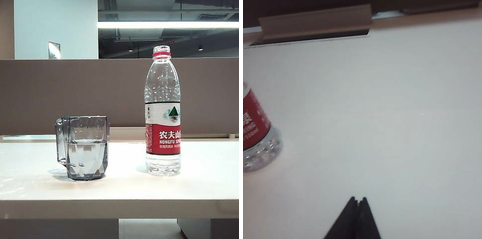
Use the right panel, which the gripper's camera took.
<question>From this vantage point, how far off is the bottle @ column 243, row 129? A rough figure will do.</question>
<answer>The camera is 26 cm from the bottle @ column 243, row 129.</answer>
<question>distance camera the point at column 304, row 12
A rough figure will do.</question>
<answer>That's 71 cm.</answer>
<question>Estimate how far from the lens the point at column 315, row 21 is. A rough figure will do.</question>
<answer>It's 72 cm away.</answer>
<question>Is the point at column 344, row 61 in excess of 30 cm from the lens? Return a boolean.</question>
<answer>True</answer>
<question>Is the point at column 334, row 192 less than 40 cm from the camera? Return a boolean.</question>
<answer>True</answer>
